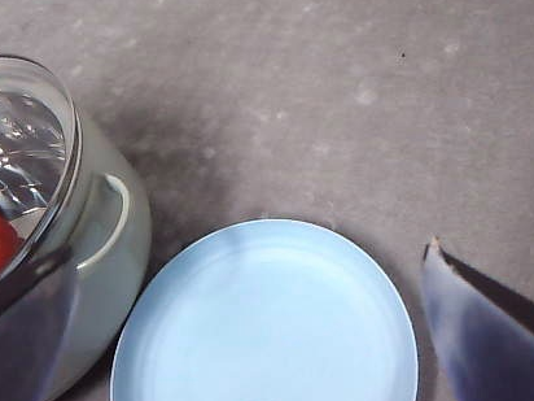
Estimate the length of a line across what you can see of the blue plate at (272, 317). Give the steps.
True size: about 19.6 cm
Edges: (121, 340), (414, 340)
Apparent size = 414 - 121 = 293 px
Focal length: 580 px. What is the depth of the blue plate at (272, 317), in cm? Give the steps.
Distance from the camera = focal length * true size / apparent size = 580 * 19.6 / 293 = 38.8 cm
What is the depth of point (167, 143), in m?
0.538
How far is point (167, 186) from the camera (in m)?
0.508
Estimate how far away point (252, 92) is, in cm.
55.0
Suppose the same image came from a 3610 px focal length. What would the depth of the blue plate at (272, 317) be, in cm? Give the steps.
Distance from the camera = focal length * true size / apparent size = 3610 * 19.6 / 293 = 241.5 cm
